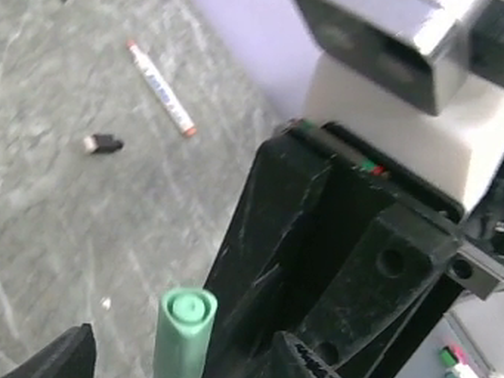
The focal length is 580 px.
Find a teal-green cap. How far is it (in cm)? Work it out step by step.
Position in the image: (186, 310)
Endpoints: (155, 339), (208, 346)
Span in pixels = √((208 − 155)² + (346 − 339)²) = 53 px
Real span ≈ 1.2 cm
Depth = focal length × real span ÷ span in pixels = 580 × 1.2 ÷ 53 = 13.1 cm
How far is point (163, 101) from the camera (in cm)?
58.9
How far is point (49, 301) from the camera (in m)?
0.41
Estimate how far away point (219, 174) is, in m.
0.61
